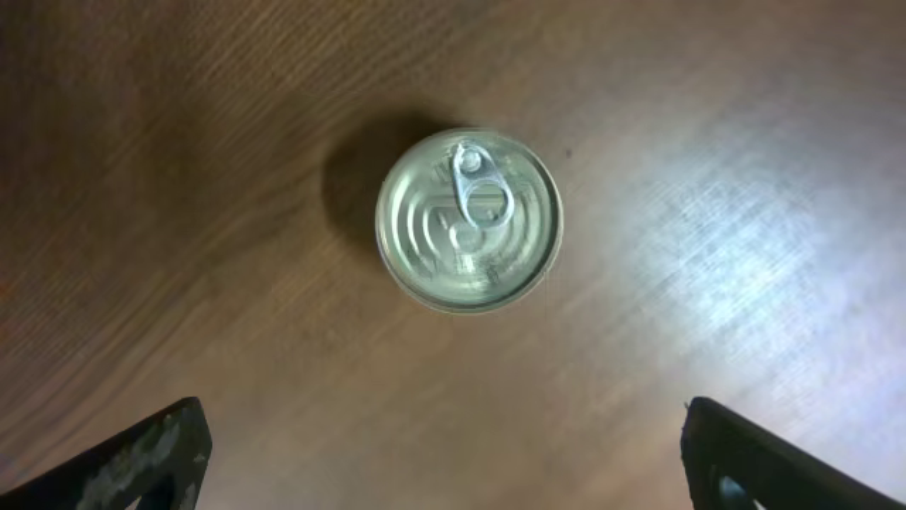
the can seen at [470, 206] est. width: 7.6 cm
